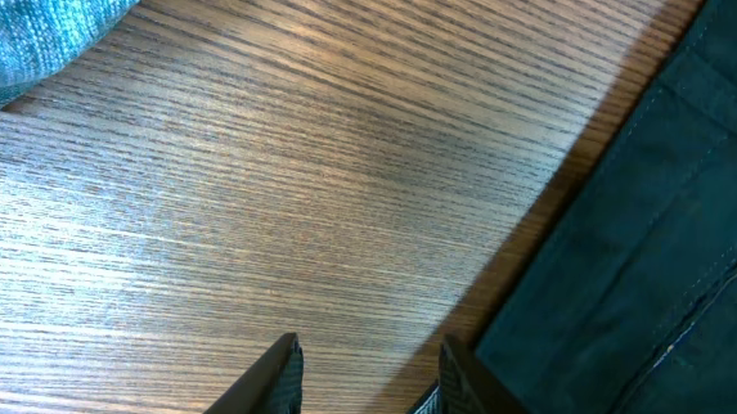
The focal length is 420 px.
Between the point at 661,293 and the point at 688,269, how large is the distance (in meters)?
0.015

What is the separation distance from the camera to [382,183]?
12.9cm

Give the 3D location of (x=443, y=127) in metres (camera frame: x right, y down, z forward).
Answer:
(0.022, -0.024, 0.125)

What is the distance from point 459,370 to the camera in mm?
74

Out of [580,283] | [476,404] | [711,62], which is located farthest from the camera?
[580,283]

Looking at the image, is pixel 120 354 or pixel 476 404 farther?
pixel 120 354

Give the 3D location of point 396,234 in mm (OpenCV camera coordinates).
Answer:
(9, 9, 137)

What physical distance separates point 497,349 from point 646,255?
70 millimetres

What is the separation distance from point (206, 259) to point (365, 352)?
2.67 inches

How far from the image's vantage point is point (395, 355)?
159mm

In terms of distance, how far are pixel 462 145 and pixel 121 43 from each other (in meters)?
0.095

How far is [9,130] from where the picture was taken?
0.336 ft

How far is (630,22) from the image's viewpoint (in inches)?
4.85

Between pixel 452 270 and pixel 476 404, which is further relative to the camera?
pixel 452 270

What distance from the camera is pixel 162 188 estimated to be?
11.6 cm

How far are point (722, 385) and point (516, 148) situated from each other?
178mm

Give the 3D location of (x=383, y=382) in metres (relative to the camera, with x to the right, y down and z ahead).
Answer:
(0.006, 0.069, 0.164)

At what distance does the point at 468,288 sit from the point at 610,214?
0.058m

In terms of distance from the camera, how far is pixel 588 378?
0.182 meters

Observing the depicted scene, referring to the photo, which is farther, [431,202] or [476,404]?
[431,202]

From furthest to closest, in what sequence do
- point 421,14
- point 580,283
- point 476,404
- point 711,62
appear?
point 580,283 > point 711,62 > point 421,14 > point 476,404

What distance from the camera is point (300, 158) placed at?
0.395ft

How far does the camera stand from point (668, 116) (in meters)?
0.139
